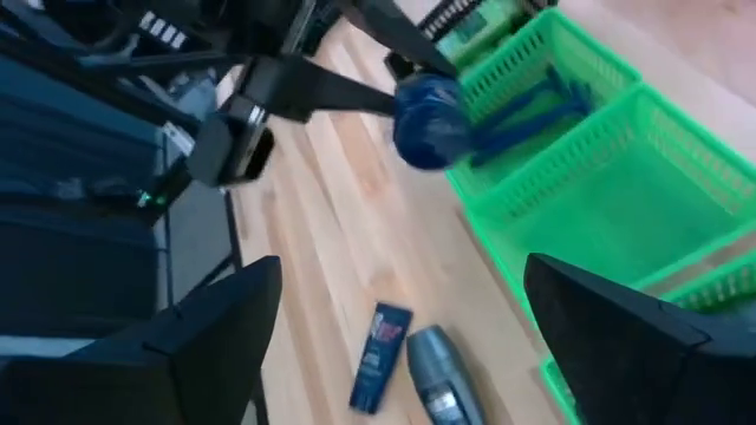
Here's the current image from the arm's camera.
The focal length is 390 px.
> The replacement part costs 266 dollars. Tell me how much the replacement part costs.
The replacement part costs 266 dollars.
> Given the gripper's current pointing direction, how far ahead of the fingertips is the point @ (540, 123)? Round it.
roughly 25 centimetres
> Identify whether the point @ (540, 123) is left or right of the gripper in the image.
right
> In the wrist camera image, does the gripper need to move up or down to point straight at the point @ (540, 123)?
up
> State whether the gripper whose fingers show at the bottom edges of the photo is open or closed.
It is open.
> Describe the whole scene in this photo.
A wooden tabletop is seen at a tilt, with bright green plastic baskets on the right and two dark items lying near the bottom, one flat and one rounded. A black robotic arm or gripper reaches in from the upper left next to a shiny dark blue rounded object. Two dark gripper fingers show at the lower edges of the view.
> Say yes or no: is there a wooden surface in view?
Yes, there is.
